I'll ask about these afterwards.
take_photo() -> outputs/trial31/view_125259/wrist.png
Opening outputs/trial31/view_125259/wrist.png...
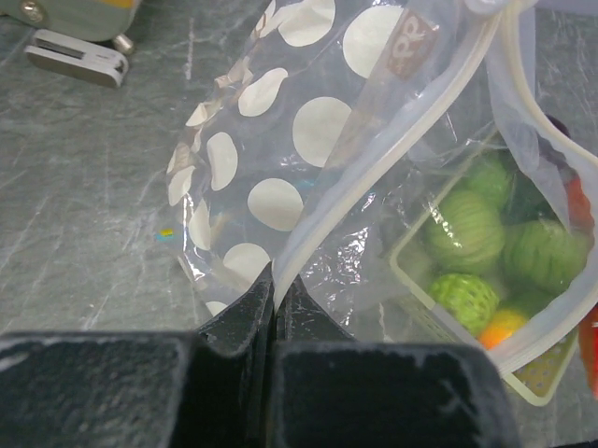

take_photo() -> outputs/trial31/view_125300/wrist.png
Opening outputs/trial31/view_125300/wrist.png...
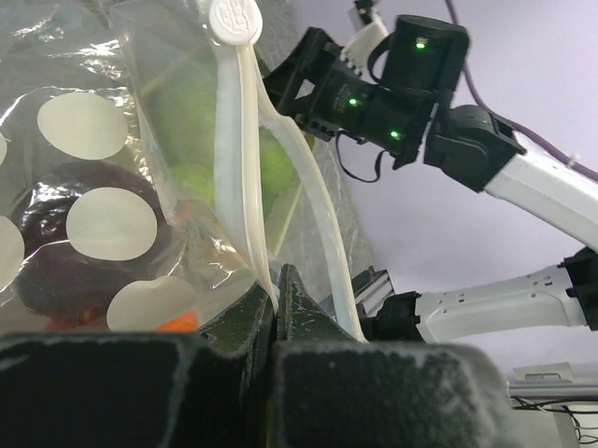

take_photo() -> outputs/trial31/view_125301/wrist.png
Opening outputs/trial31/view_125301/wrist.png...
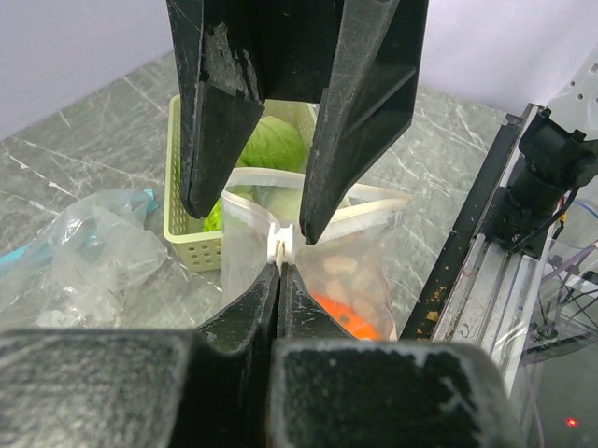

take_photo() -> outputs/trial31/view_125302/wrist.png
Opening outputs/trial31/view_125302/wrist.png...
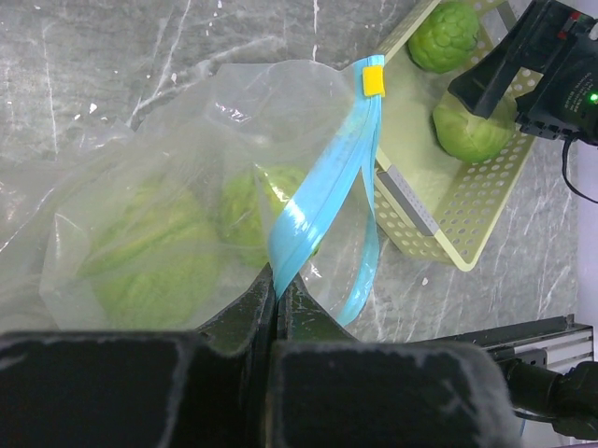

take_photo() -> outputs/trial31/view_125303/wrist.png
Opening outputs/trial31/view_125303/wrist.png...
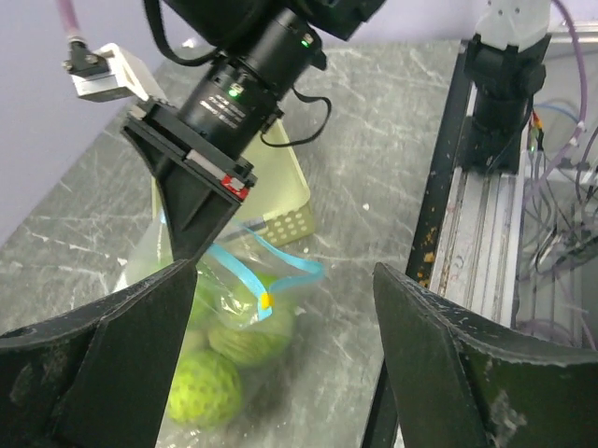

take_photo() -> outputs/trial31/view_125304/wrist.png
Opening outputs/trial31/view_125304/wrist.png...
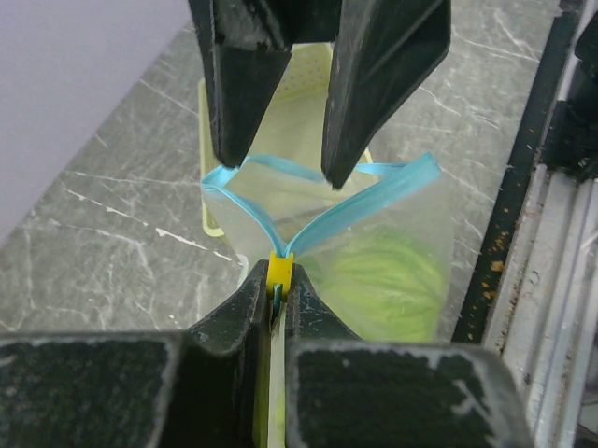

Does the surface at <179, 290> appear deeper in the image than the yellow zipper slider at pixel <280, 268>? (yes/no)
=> yes
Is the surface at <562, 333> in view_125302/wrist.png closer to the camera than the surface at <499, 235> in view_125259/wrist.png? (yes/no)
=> no
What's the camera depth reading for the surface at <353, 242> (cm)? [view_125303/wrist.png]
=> 49.5 centimetres
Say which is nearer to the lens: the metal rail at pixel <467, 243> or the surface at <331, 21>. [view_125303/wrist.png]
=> the surface at <331, 21>
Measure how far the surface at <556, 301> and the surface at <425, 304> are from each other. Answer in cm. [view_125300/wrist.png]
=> 15.8 centimetres
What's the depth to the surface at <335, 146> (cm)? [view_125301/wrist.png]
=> 11.5 centimetres
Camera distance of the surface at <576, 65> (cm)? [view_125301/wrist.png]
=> 63.9 centimetres
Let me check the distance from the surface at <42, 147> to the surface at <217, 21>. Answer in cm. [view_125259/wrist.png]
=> 28.8 centimetres
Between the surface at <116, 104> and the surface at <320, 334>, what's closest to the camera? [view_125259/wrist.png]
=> the surface at <320, 334>
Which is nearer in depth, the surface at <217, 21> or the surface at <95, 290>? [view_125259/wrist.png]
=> the surface at <95, 290>
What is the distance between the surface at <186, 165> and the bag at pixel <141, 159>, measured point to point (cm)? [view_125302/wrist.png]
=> 3.4 centimetres
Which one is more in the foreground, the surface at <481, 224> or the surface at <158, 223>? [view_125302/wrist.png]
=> the surface at <158, 223>
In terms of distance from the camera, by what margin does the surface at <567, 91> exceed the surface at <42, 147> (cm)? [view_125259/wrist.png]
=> 21.1 centimetres
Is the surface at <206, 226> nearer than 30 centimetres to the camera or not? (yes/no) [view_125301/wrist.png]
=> no
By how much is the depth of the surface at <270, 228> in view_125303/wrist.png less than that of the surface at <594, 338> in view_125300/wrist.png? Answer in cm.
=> 22.3 centimetres
